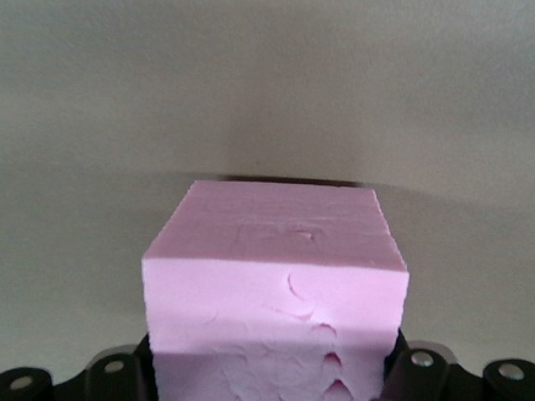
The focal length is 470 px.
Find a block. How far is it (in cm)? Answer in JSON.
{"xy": [276, 280], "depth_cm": 10.8}
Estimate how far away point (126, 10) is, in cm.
16.2
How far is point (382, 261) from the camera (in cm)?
11.2
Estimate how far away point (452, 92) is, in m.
0.166
